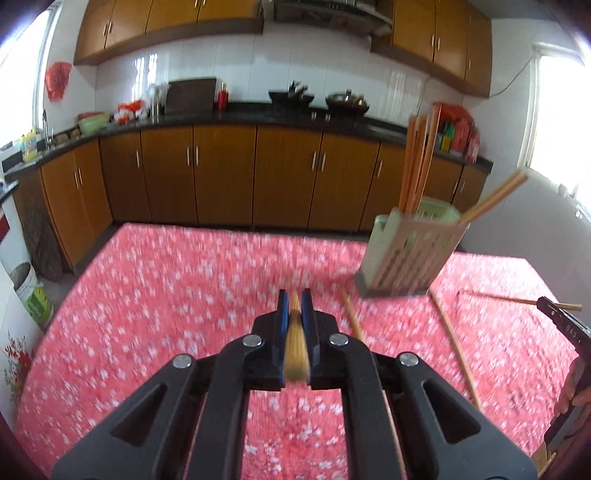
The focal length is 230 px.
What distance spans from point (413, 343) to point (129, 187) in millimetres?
1729

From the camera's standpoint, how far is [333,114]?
1.391m

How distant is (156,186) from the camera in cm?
128.0

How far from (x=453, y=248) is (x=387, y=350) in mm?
176

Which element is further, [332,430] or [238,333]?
[238,333]

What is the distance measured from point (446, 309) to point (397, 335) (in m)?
0.127

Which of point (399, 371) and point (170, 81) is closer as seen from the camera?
point (399, 371)

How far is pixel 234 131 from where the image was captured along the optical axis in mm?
1162

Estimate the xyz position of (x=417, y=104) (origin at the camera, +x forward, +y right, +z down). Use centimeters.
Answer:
(158.9, 112.8, -125.6)

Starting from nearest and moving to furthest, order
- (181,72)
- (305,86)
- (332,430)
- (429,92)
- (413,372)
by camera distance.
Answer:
(413,372)
(332,430)
(305,86)
(181,72)
(429,92)

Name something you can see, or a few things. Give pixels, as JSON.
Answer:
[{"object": "black countertop", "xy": [258, 114]}]

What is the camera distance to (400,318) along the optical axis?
292 millimetres

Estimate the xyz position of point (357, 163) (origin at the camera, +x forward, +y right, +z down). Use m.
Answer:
(1.340, 0.396, -0.488)

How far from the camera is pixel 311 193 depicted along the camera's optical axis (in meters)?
1.439

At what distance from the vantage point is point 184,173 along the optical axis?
4.143 feet

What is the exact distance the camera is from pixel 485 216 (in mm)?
1469

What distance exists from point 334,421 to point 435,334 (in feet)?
0.652

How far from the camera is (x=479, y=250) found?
1556 millimetres
